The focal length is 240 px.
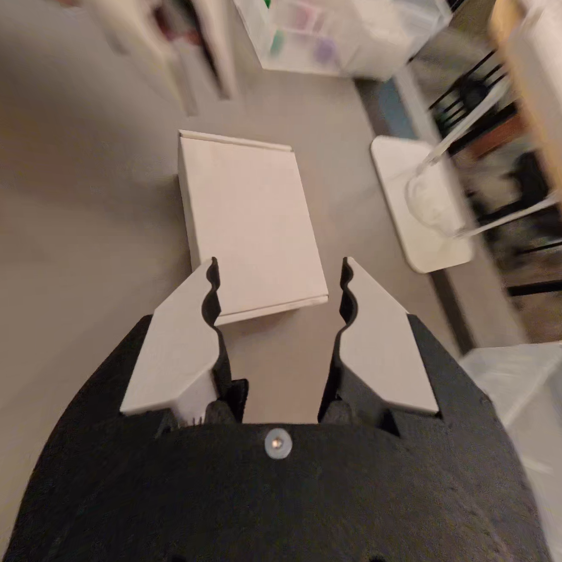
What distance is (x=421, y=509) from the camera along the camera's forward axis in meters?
0.041

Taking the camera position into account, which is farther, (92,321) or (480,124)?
(480,124)

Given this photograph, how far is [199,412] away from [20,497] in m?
0.192

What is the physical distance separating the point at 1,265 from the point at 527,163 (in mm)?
2006

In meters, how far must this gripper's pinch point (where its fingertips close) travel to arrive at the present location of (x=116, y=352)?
0.101

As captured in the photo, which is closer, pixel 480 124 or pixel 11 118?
pixel 11 118

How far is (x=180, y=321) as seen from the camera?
0.279ft

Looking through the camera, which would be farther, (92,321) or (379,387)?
(92,321)

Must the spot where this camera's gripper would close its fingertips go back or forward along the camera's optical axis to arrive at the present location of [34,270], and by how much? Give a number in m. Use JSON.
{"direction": "forward", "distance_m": 0.023}

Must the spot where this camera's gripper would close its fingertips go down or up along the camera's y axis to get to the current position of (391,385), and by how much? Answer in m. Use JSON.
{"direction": "down", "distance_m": 0.044}

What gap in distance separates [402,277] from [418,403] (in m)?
0.304

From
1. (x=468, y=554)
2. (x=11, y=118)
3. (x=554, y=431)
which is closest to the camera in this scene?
(x=468, y=554)

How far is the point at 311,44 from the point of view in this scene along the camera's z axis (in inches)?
11.84

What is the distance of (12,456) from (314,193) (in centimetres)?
34.6

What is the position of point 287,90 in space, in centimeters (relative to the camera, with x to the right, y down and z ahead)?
(0.8, -25.9, 32.1)

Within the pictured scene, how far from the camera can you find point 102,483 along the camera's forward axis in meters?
0.044

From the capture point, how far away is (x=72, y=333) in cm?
17.7

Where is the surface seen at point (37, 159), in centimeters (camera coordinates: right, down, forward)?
(-19.6, -9.8, 19.0)

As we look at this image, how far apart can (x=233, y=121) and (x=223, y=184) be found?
0.133 meters

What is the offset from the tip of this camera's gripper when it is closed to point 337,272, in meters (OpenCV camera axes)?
(0.069, 0.005, 0.136)

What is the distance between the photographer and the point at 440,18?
0.340 metres

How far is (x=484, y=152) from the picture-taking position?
6.728ft

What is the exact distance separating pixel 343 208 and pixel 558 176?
0.206 m

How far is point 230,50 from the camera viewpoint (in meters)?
0.292

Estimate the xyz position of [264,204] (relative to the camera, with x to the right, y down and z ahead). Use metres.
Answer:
(-0.014, -0.067, 0.205)

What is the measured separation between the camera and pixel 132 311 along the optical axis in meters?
0.194

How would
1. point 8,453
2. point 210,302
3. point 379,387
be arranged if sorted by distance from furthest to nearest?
1. point 8,453
2. point 210,302
3. point 379,387
